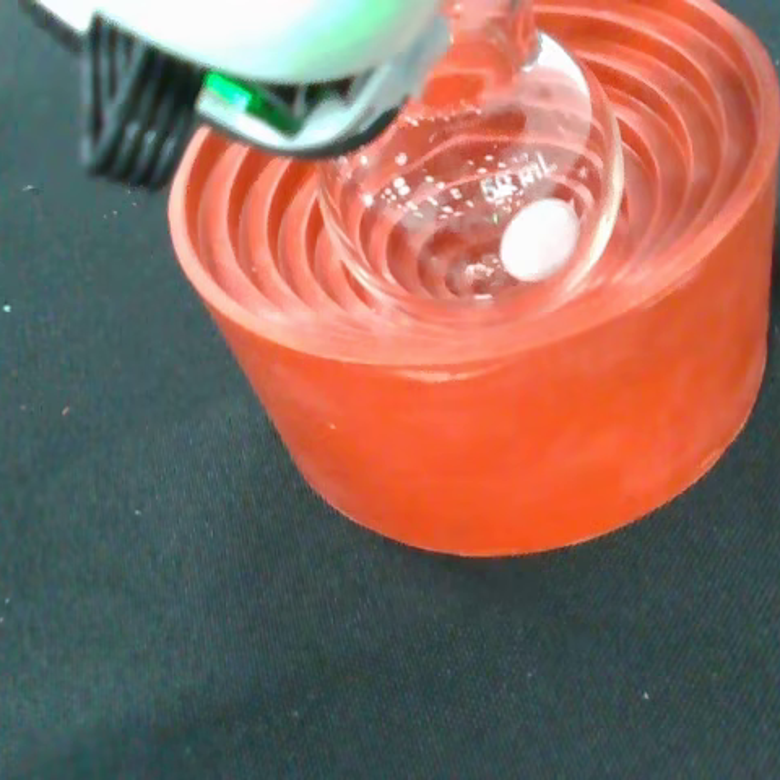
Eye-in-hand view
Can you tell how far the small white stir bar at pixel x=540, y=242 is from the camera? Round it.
Roughly 14 cm from the viewpoint.
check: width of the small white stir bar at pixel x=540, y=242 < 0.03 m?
Yep
